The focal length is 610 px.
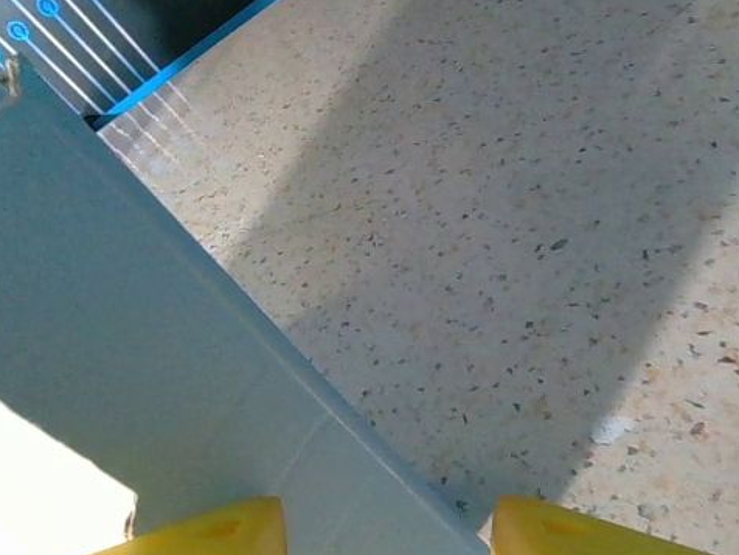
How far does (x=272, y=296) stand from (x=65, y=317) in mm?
171

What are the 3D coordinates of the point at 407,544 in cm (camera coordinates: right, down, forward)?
(0.7, 5.2, 11.6)

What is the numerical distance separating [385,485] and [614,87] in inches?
6.88

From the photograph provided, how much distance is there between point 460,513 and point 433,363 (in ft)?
0.159

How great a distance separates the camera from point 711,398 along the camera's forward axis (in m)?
0.137

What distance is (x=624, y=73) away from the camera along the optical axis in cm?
22.1

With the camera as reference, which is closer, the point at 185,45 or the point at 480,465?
the point at 480,465

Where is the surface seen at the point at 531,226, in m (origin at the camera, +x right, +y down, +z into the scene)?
(0.053, -0.017, 0.199)

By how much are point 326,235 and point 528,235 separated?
0.092m

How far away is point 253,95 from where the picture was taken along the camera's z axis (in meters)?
0.400

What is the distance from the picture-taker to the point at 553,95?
0.236 meters

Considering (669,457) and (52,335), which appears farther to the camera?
(669,457)

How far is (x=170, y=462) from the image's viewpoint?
0.089m

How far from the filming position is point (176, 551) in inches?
2.82

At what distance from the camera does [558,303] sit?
0.175 metres

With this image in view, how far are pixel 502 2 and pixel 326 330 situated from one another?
0.631 feet

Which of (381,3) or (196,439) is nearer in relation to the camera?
(196,439)

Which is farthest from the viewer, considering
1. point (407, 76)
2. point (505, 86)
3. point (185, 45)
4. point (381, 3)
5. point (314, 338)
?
point (185, 45)

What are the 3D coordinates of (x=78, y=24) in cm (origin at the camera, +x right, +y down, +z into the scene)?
(-26.3, -22.9, 55.8)

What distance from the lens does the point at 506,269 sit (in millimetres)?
193

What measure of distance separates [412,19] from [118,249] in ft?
0.989

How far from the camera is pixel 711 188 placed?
0.172m

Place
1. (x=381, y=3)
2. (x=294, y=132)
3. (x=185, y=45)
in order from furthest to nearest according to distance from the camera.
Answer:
(x=185, y=45), (x=381, y=3), (x=294, y=132)
